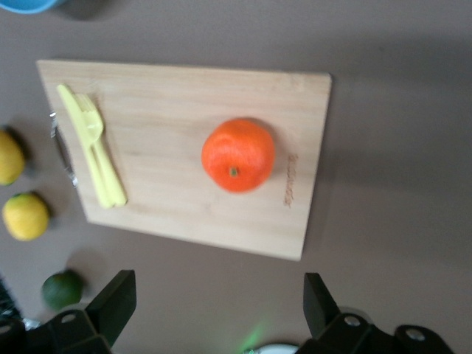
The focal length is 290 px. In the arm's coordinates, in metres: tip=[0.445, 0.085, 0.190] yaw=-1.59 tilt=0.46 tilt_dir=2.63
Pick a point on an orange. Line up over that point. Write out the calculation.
Orange: at (238, 153)
Spot straight below the gripper: (259, 179)
Offset right in the picture ~ -0.020 m
Offset up in the picture ~ 0.028 m
Picture right, in the arm's axes = (cos(yaw), sin(yaw)) = (cos(-1.59), sin(-1.59)) = (-0.019, -1.000)
Picture up, in the arm's axes = (-sin(yaw), cos(yaw)) = (1.000, -0.019)
Move = offset right * picture right + offset up * picture up = -0.020 * (-0.019, -1.000) + 0.028 * (1.000, -0.019) = (0.028, 0.019) m
New position = tip + move = (0.445, 0.085) + (0.028, 0.019) = (0.473, 0.104) m
Length of the move = sqrt(0.028**2 + 0.019**2) = 0.034 m
Lined up before the move (within 0.02 m)? 0.034 >= 0.02, so no
